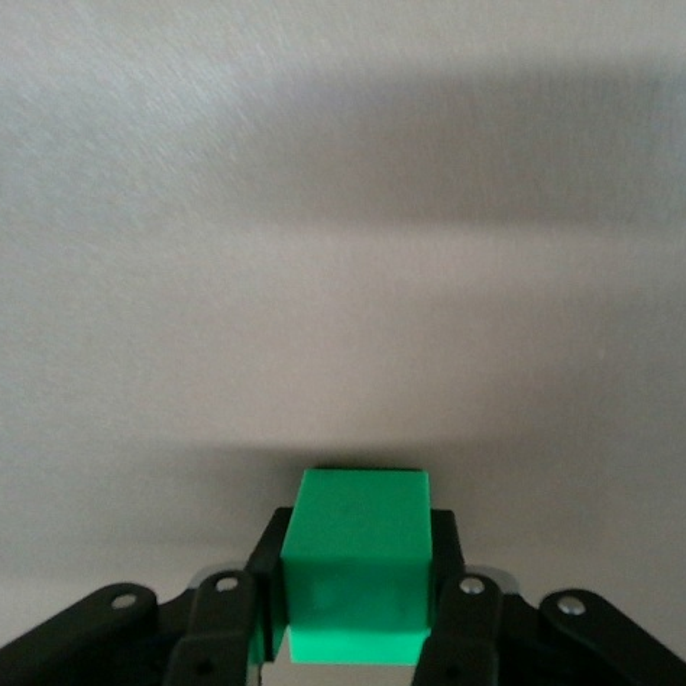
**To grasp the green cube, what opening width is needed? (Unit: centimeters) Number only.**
3.4

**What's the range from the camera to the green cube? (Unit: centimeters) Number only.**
12.6

